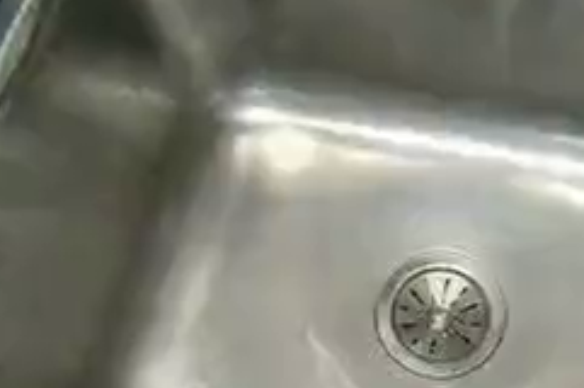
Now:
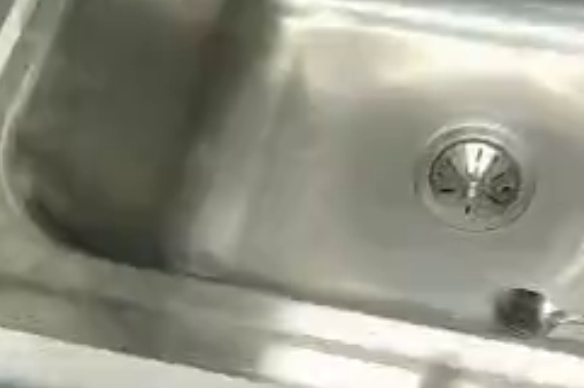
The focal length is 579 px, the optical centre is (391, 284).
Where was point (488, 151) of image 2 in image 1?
[456, 281]
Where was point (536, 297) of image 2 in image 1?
out of view
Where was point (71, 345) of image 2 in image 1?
out of view
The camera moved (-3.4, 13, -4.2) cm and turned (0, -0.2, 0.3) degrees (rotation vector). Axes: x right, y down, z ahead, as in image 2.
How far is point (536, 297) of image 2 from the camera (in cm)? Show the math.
Same point in image 1: out of view, so can't triangulate
Depth by eye ≈ 50.0 cm
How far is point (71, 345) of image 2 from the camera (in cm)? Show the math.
Same point in image 1: out of view, so can't triangulate
Depth by eye ≈ 29.5 cm
